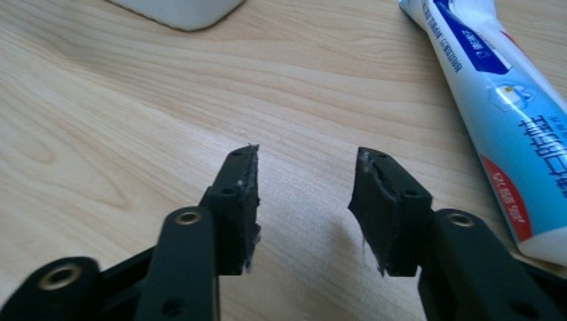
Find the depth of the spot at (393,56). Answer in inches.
That's 6.9 inches.
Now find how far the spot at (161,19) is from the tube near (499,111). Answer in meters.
Estimated: 0.195 meters.
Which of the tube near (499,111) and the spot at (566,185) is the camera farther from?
My answer is the tube near (499,111).
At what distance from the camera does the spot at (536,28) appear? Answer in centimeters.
It's roughly 19.0 centimeters from the lens.
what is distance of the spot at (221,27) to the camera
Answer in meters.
The camera is 0.193 meters from the spot at (221,27).
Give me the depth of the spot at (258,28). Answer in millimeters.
That's 192 millimeters.
